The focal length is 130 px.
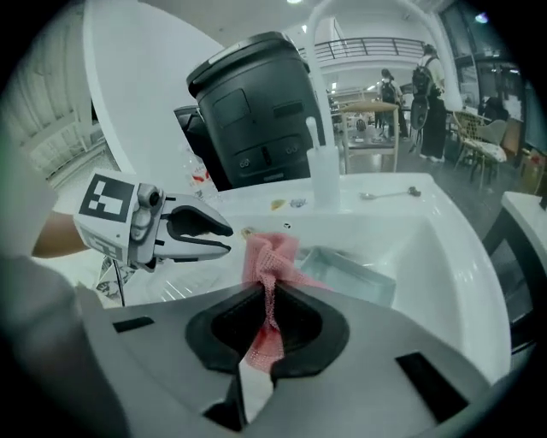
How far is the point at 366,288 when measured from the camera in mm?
227

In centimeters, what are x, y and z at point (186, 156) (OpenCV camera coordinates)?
(-26.5, -19.0, 33.6)

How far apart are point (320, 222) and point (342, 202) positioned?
65 millimetres

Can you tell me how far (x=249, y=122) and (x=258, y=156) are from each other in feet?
0.527

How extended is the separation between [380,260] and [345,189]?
0.637 feet

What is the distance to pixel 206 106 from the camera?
47.4 cm

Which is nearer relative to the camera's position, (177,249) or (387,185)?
(177,249)

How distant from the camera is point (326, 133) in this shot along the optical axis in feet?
0.630

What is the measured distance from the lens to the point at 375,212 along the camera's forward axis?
21.1cm

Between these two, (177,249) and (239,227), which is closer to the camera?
(177,249)

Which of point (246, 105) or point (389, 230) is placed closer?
point (389, 230)

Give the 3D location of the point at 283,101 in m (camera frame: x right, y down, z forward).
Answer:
(0.044, -0.473, 0.421)

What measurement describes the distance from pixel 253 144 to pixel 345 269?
60.0 cm

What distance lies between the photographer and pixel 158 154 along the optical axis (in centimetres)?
35.5

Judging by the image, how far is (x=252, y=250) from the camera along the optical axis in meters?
0.114

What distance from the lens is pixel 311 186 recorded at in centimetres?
32.2

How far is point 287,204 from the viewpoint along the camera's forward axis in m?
0.322

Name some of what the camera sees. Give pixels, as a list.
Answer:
- pink mesh scrubber [272,252]
